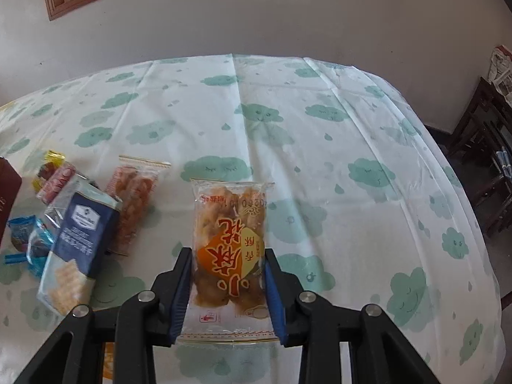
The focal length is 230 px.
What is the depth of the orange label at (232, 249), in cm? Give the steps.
Actual span ≈ 2.9 cm
Endpoints: (216, 276), (247, 227)
Span in pixels = √((247 − 216)² + (276 − 227)²) = 58 px
Distance from the camera = focal length × actual span ÷ span in pixels = 230 × 2.9 ÷ 58 = 11.5 cm
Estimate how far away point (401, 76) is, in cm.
93.1
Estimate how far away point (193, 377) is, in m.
0.120
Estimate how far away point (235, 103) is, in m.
0.308
